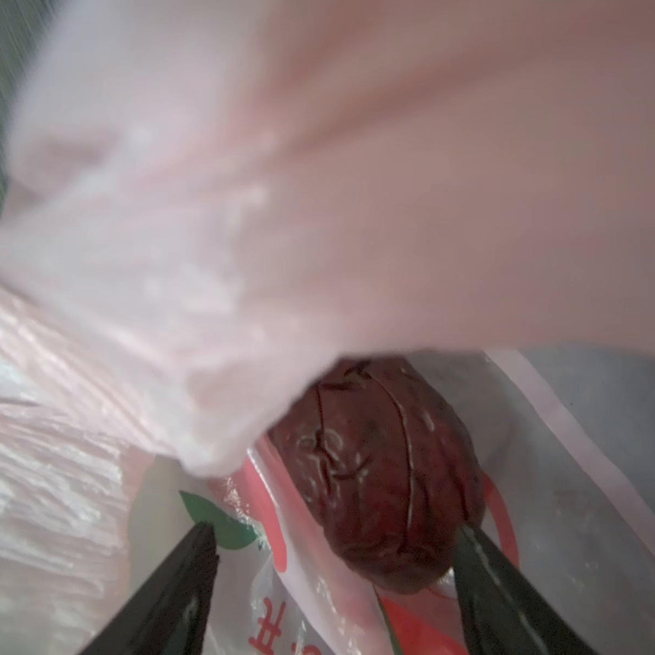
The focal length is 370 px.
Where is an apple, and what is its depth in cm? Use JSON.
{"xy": [381, 476], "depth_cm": 10.1}
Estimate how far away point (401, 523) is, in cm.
10.1
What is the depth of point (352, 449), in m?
0.101
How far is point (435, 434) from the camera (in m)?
0.108
